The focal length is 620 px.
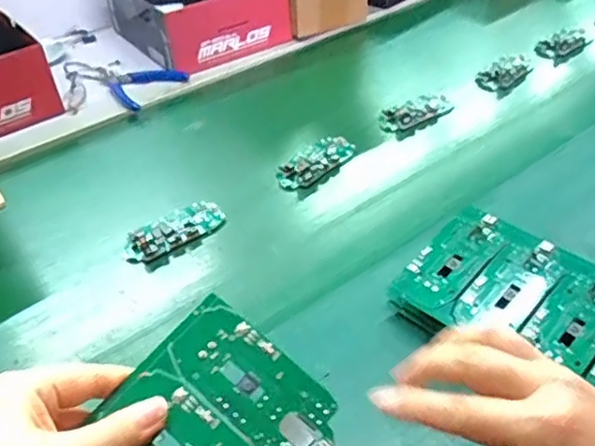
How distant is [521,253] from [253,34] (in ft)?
1.714

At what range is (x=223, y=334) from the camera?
1.116ft

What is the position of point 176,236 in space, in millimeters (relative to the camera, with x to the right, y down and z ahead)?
(-112, 13, 572)

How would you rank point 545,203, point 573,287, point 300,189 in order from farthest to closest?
point 300,189
point 545,203
point 573,287

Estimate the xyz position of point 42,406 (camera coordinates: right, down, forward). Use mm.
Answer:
(-117, 84, 284)

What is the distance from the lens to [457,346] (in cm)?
30.7

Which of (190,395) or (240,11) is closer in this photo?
(190,395)

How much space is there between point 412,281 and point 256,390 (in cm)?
18.4

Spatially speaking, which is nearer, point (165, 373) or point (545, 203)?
point (165, 373)

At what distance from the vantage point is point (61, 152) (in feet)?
2.426

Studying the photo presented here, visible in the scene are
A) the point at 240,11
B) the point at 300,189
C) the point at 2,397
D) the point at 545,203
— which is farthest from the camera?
the point at 240,11

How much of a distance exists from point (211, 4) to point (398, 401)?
2.115 ft

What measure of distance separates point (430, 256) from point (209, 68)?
478mm

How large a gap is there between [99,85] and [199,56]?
0.443 feet

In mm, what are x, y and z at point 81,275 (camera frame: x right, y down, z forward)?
(-192, 47, 549)

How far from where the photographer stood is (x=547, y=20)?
1.171 meters

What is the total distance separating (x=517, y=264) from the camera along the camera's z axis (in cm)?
46.7

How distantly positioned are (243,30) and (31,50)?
27.0 centimetres

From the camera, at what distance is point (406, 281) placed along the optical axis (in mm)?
473

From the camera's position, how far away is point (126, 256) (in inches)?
22.15

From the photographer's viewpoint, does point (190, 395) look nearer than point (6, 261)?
Yes

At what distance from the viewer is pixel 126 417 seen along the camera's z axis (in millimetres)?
293

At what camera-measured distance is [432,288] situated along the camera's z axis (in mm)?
461
